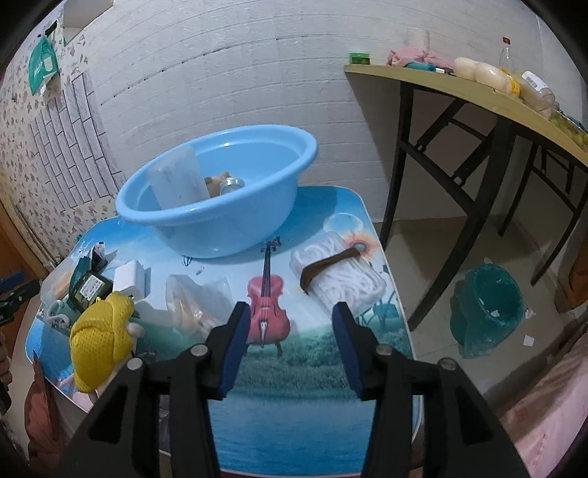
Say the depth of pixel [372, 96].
58.3 centimetres

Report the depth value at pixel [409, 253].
92.6 centimetres

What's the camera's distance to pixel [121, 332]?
12.5 centimetres

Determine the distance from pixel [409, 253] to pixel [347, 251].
88.1 centimetres

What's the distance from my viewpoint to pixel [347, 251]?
19.3 centimetres

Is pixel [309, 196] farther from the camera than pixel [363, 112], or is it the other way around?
pixel [363, 112]

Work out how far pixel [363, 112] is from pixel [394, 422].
79.7 centimetres

